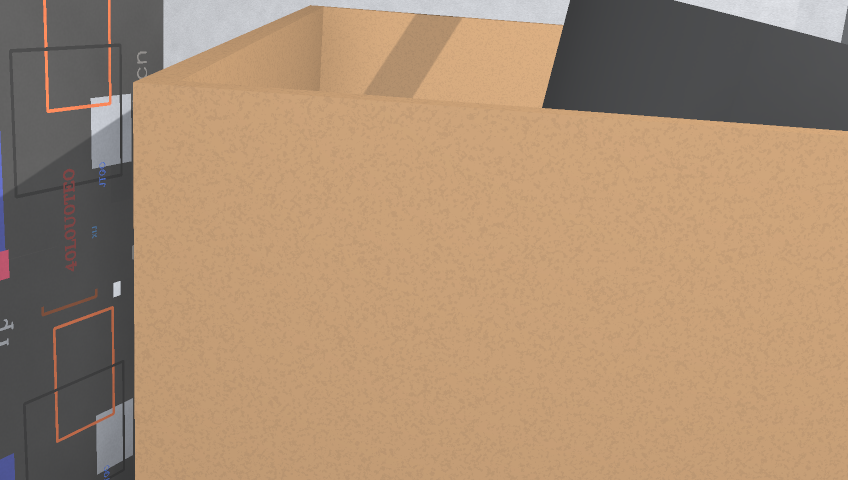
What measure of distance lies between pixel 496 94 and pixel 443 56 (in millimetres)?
42

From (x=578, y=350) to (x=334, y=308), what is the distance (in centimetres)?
6.4

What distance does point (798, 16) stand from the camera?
254.9 centimetres

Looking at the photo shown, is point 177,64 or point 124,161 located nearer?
point 177,64

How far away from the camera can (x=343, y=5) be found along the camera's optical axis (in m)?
3.23

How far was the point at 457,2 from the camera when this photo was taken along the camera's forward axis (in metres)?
3.03

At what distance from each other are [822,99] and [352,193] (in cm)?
13.3

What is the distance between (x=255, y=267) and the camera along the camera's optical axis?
0.25 meters

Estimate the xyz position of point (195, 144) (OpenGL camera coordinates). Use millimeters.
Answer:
(-56, 23, -240)

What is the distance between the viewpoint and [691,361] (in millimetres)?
256

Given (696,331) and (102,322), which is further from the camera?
(102,322)

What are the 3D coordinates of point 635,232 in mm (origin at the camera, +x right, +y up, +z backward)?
(53, 2, -247)

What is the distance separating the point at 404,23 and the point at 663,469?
40.9 cm

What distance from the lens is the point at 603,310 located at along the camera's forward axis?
0.828ft

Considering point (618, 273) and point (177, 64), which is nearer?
point (618, 273)

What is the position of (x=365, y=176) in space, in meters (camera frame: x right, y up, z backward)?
(-0.014, 0.016, -0.242)

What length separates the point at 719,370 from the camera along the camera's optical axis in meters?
0.26

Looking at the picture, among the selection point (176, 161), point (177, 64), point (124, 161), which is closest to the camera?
point (176, 161)

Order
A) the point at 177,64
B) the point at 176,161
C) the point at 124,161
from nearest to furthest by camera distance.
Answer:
the point at 176,161
the point at 177,64
the point at 124,161

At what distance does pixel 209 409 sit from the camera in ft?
0.85

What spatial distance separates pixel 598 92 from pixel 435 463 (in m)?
0.13

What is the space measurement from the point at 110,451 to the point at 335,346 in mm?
151

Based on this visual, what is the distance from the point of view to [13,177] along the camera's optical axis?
11.80 inches
